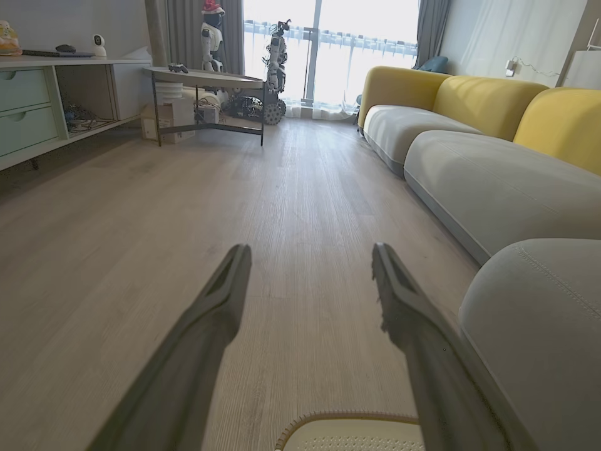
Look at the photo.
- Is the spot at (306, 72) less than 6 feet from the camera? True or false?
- false
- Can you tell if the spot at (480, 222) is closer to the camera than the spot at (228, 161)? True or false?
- true
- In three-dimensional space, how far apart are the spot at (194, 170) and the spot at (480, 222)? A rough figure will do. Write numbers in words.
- five feet
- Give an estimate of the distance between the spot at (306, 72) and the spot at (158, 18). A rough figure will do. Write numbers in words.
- six feet
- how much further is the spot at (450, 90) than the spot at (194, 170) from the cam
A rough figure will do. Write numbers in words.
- two feet
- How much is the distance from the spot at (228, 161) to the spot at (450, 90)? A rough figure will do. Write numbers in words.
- six feet
